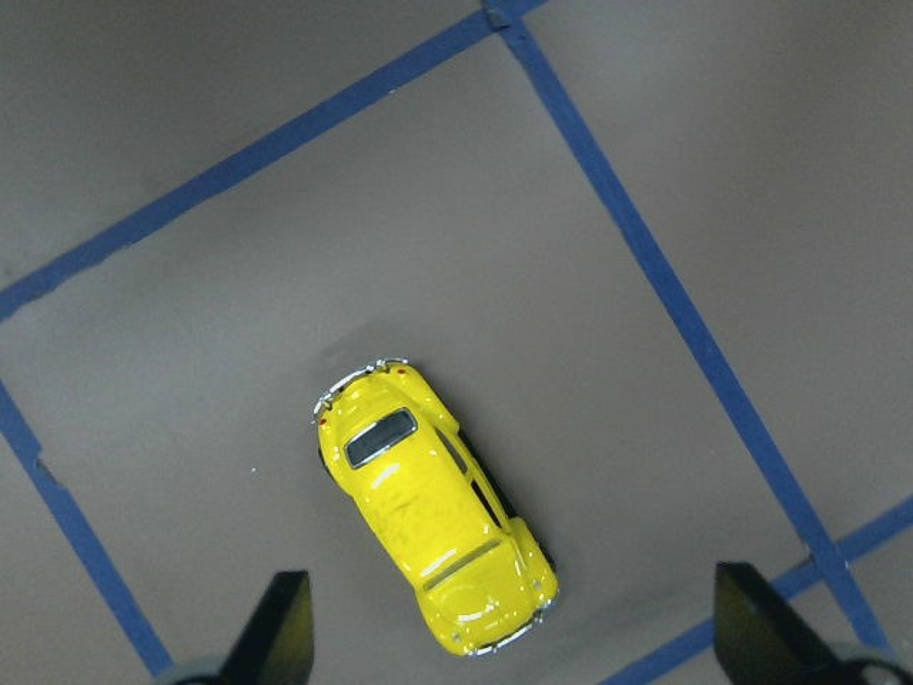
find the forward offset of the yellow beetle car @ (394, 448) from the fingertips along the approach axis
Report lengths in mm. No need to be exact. 65
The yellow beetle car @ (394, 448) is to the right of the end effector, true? No
